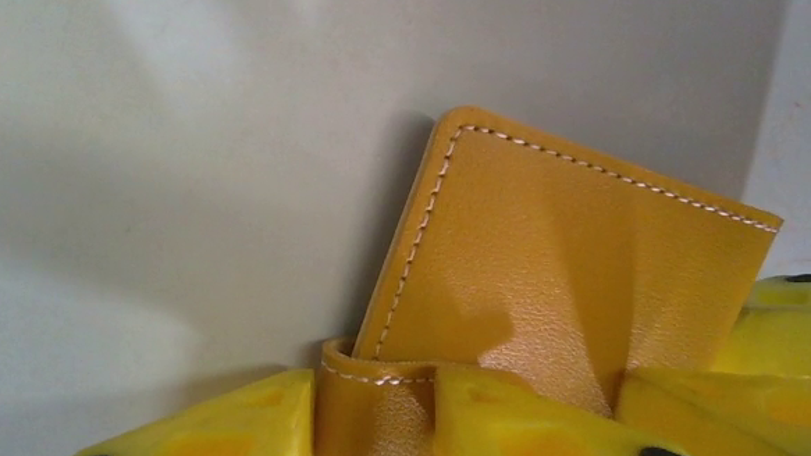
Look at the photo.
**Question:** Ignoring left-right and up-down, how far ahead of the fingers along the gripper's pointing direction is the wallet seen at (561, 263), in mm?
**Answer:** 10mm

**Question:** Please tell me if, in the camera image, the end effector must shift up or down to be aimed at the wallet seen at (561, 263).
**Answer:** up

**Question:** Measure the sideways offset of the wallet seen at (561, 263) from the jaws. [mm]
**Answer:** right 31mm

